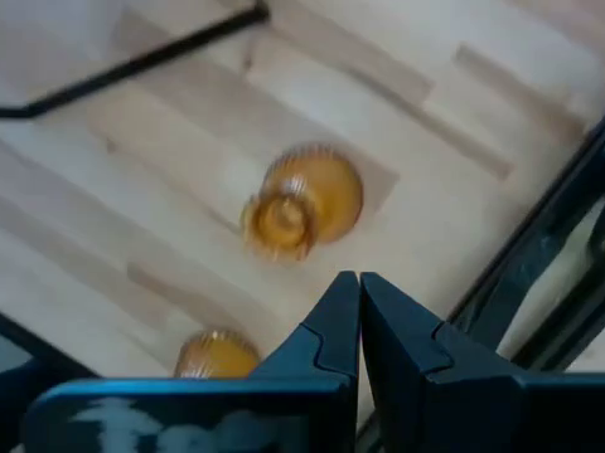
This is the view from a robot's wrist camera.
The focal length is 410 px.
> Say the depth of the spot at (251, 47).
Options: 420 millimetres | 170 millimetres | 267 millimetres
267 millimetres
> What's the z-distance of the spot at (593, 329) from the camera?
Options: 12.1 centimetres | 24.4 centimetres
24.4 centimetres
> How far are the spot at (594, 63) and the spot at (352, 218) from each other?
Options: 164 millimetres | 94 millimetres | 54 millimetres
164 millimetres
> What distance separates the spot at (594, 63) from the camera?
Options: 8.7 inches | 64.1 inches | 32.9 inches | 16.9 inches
8.7 inches
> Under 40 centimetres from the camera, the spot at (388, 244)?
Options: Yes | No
Yes
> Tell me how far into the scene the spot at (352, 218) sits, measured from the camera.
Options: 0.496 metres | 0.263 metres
0.263 metres
